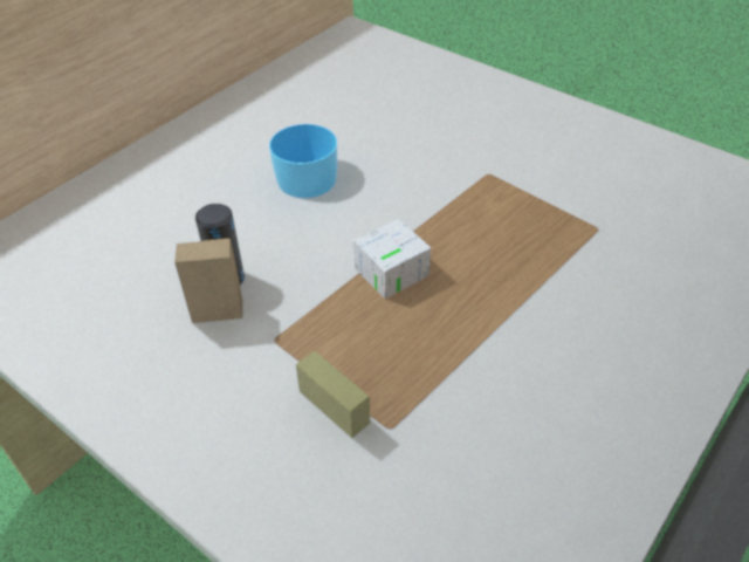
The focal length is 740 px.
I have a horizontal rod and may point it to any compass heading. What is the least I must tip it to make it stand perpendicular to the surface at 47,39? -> 0°.
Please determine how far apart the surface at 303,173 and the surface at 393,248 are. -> 23.7 centimetres.
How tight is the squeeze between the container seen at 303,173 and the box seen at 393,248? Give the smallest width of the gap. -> 17.7 centimetres.
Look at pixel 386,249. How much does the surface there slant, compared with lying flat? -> 0°.
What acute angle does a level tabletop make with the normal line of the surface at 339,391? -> 89°.
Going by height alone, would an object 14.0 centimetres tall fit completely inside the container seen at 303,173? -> Nope.
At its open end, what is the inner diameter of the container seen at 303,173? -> 11.1 centimetres.
